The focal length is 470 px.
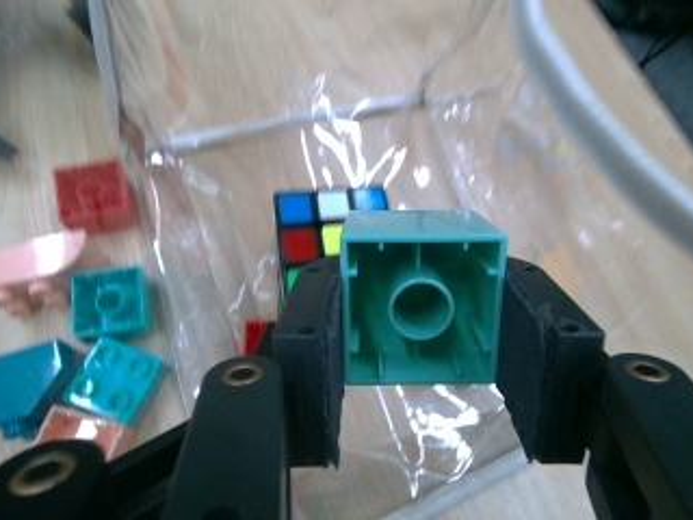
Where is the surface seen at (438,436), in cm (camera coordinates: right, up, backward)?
(4.9, -9.5, -25.0)

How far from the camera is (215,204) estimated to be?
28.2 centimetres

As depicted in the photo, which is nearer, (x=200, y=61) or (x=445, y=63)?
(x=200, y=61)

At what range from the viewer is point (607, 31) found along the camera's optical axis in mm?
394

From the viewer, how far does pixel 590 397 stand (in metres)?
0.068

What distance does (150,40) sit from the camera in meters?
0.323

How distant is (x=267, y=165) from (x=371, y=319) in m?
0.222

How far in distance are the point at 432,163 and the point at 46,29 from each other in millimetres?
262

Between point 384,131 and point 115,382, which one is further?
point 384,131

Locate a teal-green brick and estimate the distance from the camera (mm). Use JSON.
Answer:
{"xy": [423, 297], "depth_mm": 92}

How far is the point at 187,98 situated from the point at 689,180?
14.62 inches

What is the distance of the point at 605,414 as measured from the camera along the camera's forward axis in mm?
64

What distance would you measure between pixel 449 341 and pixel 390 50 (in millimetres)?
309

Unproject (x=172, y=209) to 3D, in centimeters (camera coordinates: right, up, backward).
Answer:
(-9.9, 2.9, -27.7)

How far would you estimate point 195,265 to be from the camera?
267 millimetres

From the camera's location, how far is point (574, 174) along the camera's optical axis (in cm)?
33.1

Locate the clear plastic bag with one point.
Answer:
(566, 144)

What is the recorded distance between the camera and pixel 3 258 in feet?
0.729

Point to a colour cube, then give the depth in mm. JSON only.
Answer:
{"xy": [325, 222], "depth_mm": 222}
